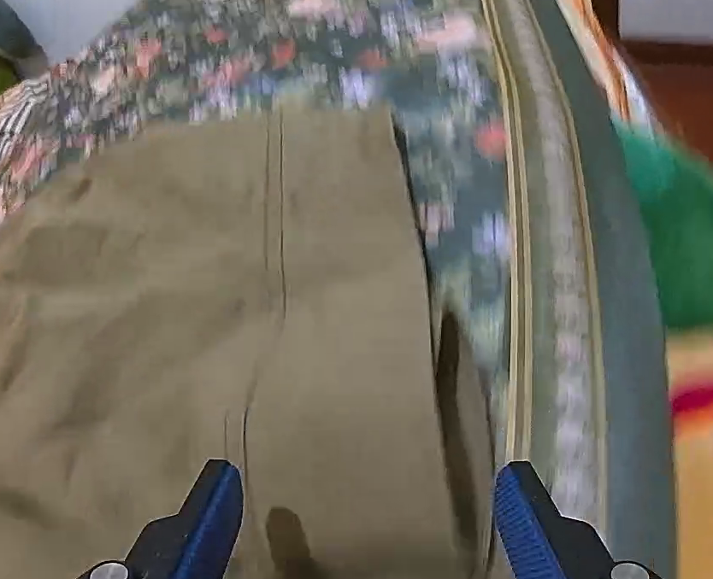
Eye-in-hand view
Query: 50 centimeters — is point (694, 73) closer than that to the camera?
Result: Nope
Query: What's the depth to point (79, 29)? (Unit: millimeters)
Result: 1393 millimeters
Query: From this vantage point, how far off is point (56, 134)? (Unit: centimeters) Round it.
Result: 52 centimeters
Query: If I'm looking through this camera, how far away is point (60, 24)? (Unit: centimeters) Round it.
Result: 137 centimeters
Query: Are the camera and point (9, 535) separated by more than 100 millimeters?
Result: Yep
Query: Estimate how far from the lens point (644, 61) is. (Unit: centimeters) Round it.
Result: 130 centimeters
